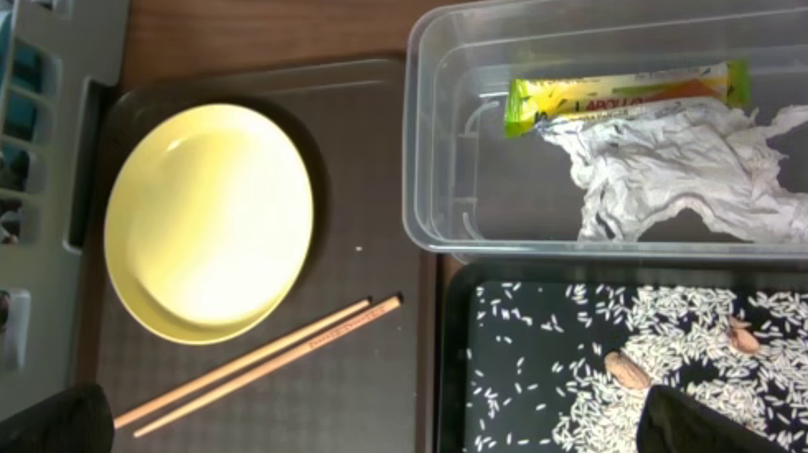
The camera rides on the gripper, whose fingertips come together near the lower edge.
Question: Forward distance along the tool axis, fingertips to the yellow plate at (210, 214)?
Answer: about 12.6 inches

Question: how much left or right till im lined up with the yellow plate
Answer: left: 5.0 inches

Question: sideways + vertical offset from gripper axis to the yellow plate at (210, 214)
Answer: left: 5.0 inches, down: 3.6 inches

